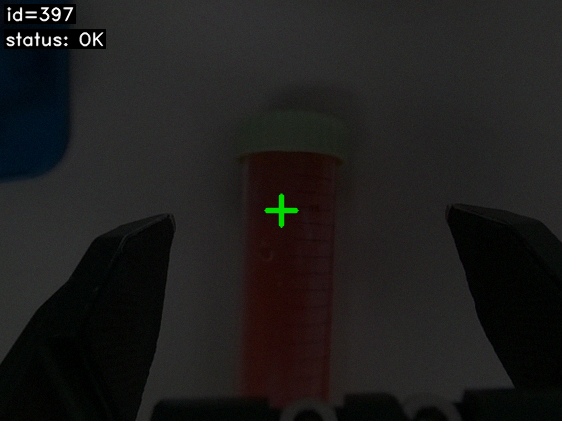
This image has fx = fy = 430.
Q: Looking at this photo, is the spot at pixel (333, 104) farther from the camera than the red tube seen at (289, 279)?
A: yes
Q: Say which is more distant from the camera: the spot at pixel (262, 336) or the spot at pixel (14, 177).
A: spot at pixel (14, 177)
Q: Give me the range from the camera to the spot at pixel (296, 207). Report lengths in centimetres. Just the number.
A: 12.5
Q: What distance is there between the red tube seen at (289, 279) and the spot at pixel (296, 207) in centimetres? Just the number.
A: 2.1
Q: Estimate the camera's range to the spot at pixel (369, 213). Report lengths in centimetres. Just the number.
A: 13.9
